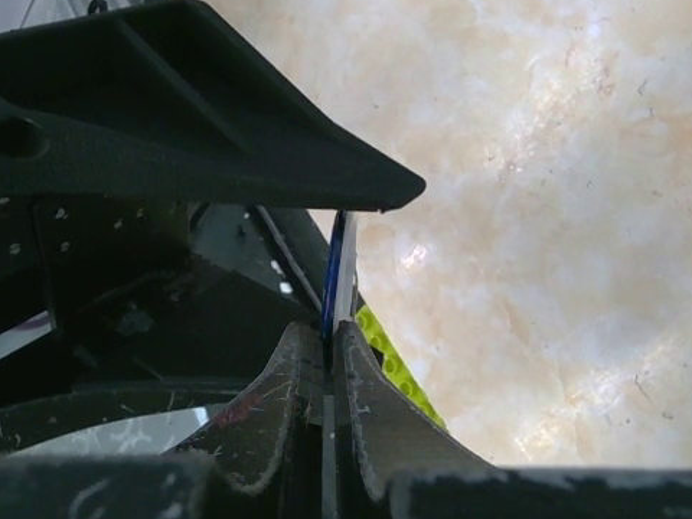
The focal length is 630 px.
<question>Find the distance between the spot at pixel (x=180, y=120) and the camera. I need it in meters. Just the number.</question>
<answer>0.138</answer>
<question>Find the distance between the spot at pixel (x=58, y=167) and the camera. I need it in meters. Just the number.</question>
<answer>0.117</answer>
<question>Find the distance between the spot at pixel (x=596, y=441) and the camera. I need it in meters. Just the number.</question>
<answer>0.273</answer>
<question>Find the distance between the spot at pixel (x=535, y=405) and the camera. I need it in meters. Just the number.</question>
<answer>0.292</answer>
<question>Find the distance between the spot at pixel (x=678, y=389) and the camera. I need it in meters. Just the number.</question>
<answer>0.253</answer>
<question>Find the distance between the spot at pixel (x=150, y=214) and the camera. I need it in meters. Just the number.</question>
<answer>0.186</answer>
